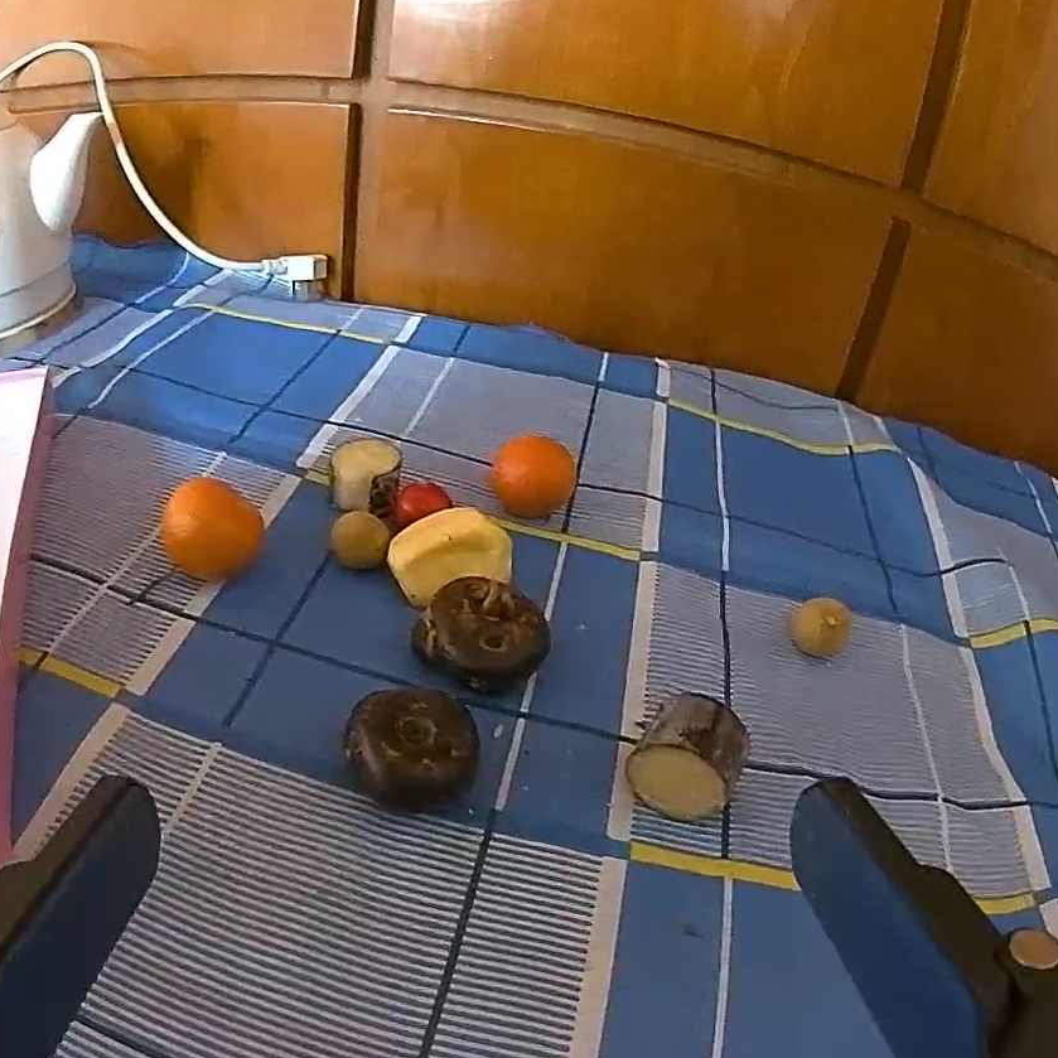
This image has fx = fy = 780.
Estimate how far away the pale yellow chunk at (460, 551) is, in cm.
30.7
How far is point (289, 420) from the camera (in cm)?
39.8
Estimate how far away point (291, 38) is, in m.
0.446
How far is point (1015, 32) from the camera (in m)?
0.330
